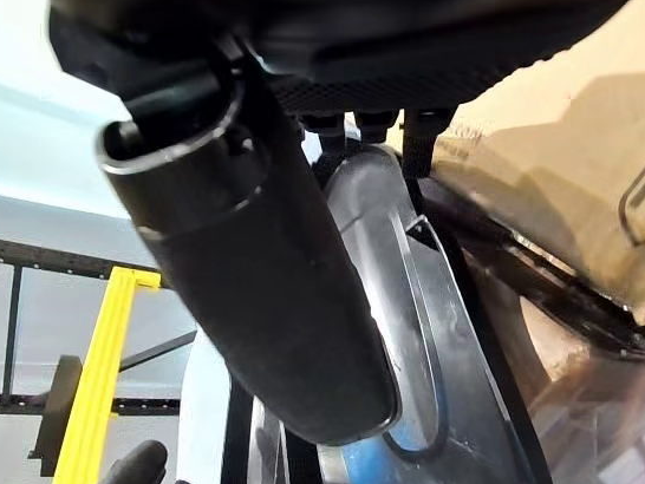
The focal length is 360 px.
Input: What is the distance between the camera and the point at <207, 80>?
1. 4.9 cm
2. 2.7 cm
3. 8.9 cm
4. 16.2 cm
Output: 1
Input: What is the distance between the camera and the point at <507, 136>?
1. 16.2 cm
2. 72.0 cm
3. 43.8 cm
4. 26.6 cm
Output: 1
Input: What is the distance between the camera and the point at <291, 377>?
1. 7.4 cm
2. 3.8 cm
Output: 1
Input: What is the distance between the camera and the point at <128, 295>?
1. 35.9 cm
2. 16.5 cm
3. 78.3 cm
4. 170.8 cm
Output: 3
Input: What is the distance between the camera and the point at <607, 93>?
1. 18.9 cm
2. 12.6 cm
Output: 2
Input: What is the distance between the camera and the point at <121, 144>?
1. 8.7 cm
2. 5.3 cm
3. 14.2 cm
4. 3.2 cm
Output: 2
